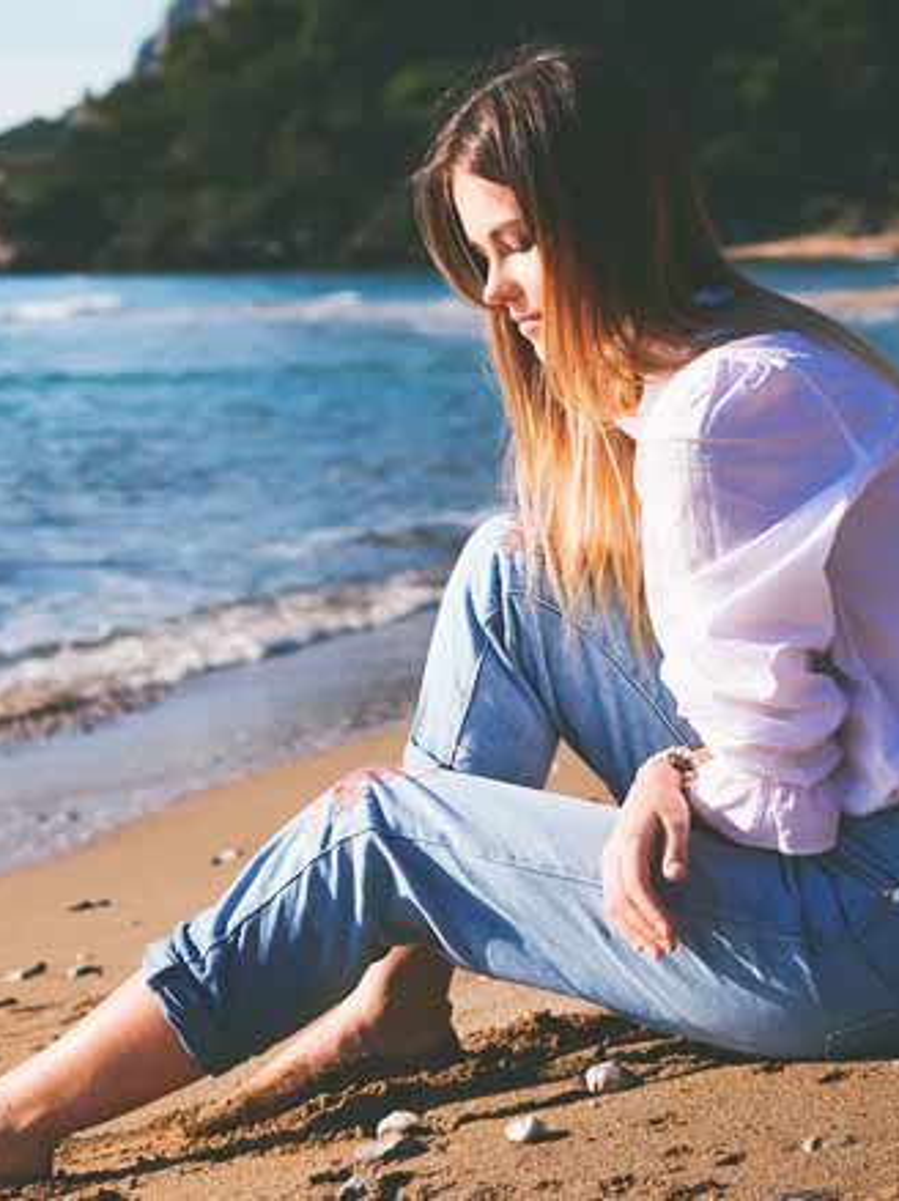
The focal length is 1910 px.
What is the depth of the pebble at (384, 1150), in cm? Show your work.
Edge pixels: (353, 1155), (424, 1144)
True size: about 9.8 cm
Size in the image = sqrt((424 - 353)^2 + (1155 - 1144)^2) = 72 px
Depth = focal length * true size / size in the image = 1910 * 9.8 / 72 = 260.0 cm
